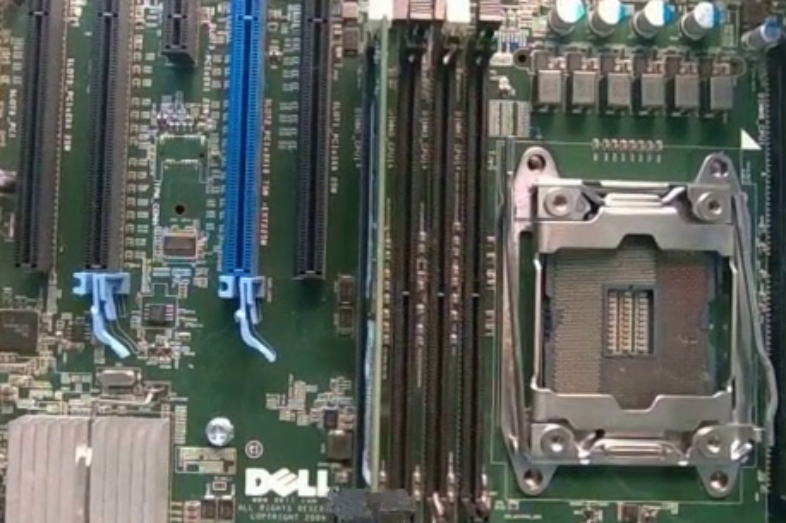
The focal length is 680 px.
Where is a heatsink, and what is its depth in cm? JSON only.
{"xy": [88, 480], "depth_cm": 19.4}
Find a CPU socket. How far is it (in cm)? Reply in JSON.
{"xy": [628, 309], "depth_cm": 20.3}
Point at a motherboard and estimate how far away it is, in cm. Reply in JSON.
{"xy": [309, 180], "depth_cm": 19.6}
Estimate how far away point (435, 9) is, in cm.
19.6
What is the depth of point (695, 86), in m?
0.20
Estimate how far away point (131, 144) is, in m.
0.21
